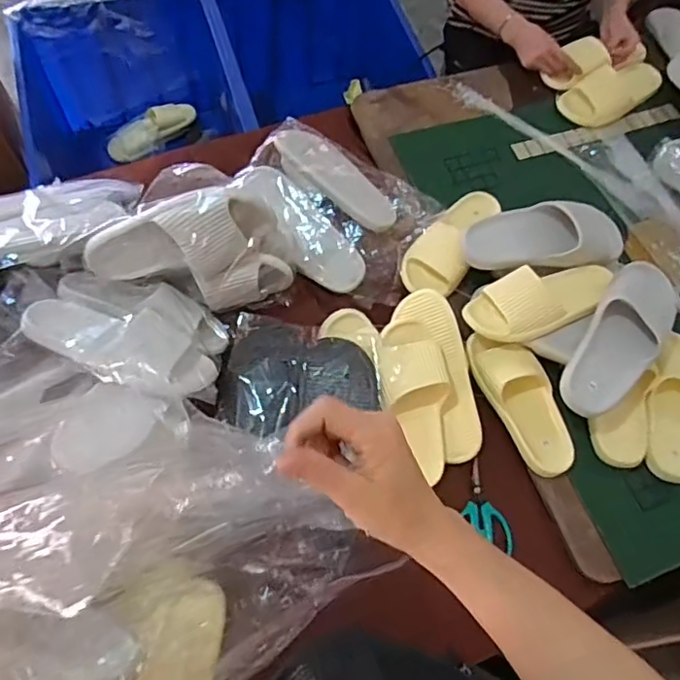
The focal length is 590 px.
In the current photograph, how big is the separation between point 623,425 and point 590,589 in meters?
0.258

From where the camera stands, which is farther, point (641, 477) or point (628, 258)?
point (628, 258)

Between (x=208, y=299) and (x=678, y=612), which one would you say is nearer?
(x=208, y=299)

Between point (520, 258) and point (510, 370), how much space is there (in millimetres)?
210

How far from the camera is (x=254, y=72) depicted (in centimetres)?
206.8

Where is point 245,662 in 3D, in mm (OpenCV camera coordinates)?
(-120, 410, 753)

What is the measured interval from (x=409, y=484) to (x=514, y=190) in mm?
951

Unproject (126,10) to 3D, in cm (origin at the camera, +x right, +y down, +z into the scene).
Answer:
(-56.4, -87.2, 156.6)

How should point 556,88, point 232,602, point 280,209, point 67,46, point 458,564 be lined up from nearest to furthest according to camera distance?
1. point 458,564
2. point 232,602
3. point 280,209
4. point 556,88
5. point 67,46

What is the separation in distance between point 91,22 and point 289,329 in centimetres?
118.4

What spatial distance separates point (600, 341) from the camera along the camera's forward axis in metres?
0.896

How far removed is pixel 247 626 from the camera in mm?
775

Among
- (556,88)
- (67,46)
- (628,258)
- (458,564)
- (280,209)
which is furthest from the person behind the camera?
(67,46)

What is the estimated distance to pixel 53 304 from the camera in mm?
894

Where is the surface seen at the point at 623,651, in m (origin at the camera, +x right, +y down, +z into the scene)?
(0.170, 0.187, 0.356)

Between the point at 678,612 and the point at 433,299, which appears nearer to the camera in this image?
the point at 433,299

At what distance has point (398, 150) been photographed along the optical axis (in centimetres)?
119.4

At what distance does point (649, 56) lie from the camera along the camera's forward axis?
4.586ft

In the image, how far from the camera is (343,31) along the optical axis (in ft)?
6.087

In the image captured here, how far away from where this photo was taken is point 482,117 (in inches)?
49.01

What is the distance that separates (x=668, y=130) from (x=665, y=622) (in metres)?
0.988

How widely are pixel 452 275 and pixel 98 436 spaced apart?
24.11 inches

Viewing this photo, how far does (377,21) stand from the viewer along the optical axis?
1764 millimetres
